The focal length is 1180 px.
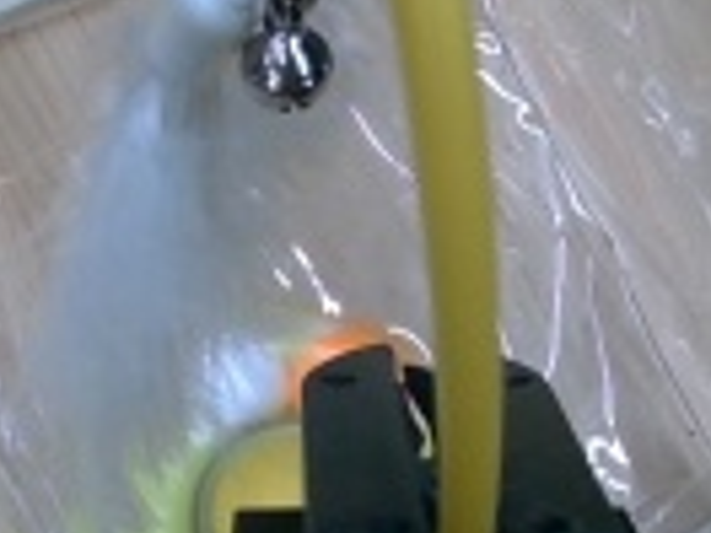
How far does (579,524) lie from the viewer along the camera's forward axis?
8.2 cm

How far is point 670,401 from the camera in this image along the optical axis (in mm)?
360

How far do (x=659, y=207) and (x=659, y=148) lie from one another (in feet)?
0.064

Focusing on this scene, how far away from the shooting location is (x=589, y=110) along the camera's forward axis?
1.240ft

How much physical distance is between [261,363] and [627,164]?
0.133 metres

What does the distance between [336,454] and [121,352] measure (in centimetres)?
25.0

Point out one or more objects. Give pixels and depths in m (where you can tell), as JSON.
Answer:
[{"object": "thin yellow wand", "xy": [422, 94]}, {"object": "white feather", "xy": [131, 282], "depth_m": 0.340}]

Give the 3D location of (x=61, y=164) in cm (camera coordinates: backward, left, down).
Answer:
(-34.5, 8.6, -3.0)

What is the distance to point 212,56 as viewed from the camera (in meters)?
0.361

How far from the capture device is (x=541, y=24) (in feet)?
1.254

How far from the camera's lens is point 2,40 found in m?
0.351

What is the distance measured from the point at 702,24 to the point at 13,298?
23.7cm

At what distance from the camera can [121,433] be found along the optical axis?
33.0 cm

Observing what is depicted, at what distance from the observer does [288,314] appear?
0.346 metres

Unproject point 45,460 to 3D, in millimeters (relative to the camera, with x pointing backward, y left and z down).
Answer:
(-324, 87, 55)
